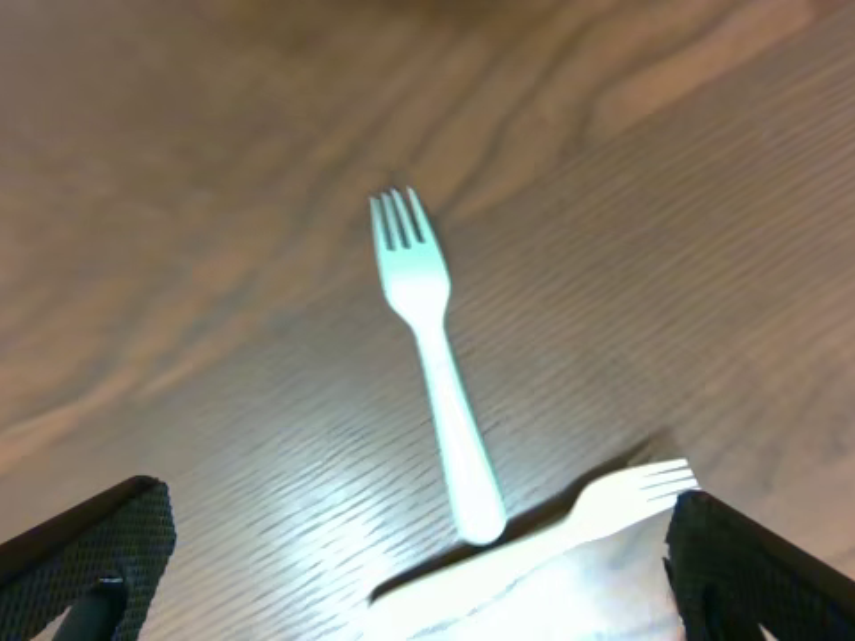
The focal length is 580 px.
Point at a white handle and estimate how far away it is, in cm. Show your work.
Location: (474, 490)
Edges: (425, 330), (487, 542)
Apparent span = √((487 - 425)² + (542 - 330)²) = 221 px
True span ≈ 9.9 cm
Distance from the camera = focal length · true span / apparent span = 580 · 9.9 / 221 = 26.0 cm
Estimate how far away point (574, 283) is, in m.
0.243
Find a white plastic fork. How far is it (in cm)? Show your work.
Location: (410, 260)
Edges: (388, 192), (494, 539)
Apparent span = √((494 - 388)² + (539 - 192)²) = 363 px
True span ≈ 15.7 cm
Distance from the camera = focal length · true span / apparent span = 580 · 15.7 / 363 = 25.1 cm
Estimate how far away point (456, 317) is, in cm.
24.5
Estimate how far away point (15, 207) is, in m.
0.233
